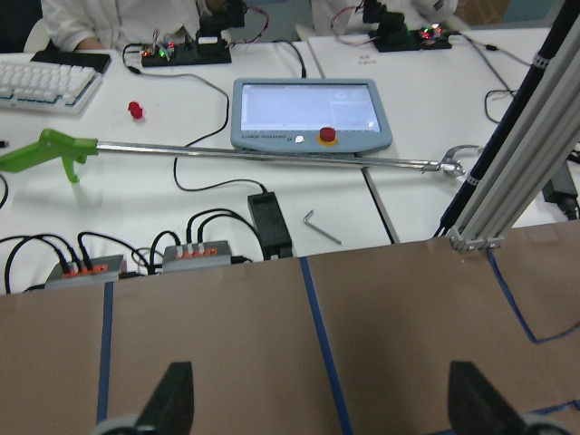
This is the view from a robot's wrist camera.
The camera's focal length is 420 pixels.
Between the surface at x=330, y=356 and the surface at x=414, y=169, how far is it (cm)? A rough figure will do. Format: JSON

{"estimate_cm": 43}

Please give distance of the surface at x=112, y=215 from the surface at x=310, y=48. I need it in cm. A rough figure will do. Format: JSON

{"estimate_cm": 68}

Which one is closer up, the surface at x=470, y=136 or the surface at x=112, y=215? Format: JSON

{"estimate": "surface at x=112, y=215"}

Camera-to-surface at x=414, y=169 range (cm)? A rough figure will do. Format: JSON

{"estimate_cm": 77}

